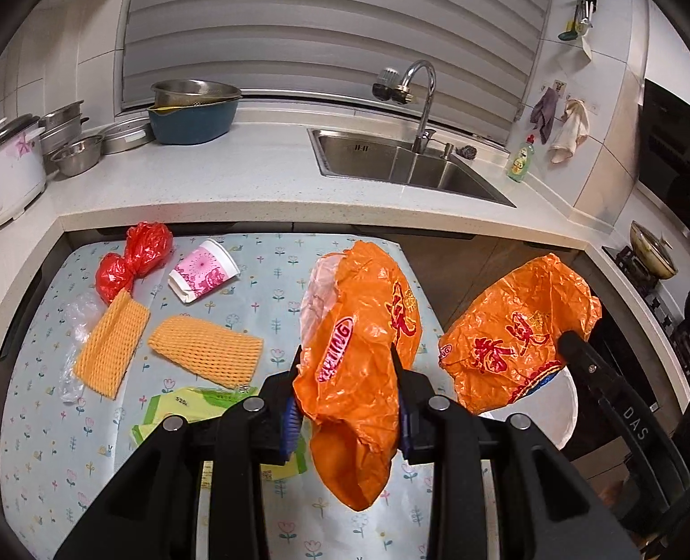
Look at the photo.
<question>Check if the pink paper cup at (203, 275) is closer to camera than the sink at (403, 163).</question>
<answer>yes</answer>
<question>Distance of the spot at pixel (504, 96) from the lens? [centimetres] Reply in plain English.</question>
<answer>Relative to the camera, the spot at pixel (504, 96) sits at a depth of 88.8 cm.</answer>
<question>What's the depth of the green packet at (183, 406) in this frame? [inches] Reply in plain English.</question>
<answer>The range from the camera to the green packet at (183, 406) is 8.0 in.</answer>
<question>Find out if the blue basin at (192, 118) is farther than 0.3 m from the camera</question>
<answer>yes</answer>
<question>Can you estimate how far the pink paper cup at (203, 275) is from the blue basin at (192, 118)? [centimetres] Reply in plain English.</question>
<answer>As the crow flies, the blue basin at (192, 118) to the pink paper cup at (203, 275) is 48.0 cm.</answer>
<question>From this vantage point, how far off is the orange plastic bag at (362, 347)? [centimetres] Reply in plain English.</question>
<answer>The range from the camera to the orange plastic bag at (362, 347) is 9.1 cm.</answer>
